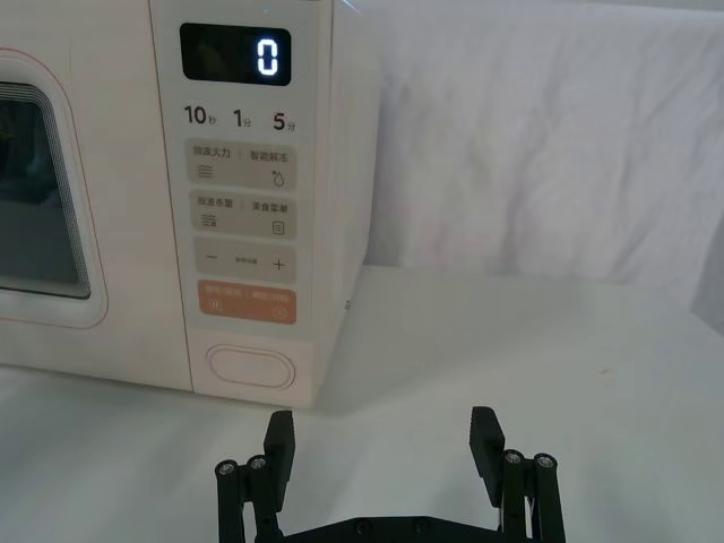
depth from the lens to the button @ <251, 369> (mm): 278
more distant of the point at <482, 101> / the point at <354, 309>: point at <482, 101>
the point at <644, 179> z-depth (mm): 544
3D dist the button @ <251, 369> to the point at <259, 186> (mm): 117
